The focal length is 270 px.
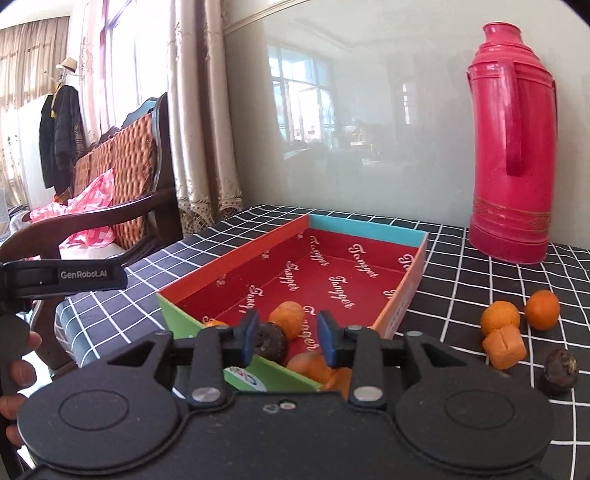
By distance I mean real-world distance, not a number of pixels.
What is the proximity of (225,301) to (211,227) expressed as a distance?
0.310 meters

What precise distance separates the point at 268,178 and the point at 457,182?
460 mm

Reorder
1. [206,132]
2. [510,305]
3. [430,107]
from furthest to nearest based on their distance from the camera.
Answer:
1. [206,132]
2. [430,107]
3. [510,305]

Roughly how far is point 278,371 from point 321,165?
1.760 feet

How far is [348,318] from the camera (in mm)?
247

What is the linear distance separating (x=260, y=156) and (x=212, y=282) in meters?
0.517

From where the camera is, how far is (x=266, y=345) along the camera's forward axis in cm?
18.6

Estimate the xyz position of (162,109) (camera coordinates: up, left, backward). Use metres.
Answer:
(0.427, 0.379, -0.693)

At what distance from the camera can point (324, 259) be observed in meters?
0.365

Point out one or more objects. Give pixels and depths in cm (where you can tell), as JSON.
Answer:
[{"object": "orange chunk", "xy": [503, 349], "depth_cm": 14.6}, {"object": "dark round fruit", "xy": [271, 342], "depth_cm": 18.8}, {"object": "box", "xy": [402, 310]}]

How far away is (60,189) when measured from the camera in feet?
5.353

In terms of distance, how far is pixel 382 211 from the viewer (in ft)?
1.793

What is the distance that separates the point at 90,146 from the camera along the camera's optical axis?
142.8cm

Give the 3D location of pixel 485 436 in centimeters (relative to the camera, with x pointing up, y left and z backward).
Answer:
(-3.7, -3.9, -3.4)

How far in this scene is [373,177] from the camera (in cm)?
53.4

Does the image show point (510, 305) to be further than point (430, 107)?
No

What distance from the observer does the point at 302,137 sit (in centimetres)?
60.1

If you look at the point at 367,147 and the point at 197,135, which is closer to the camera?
the point at 367,147
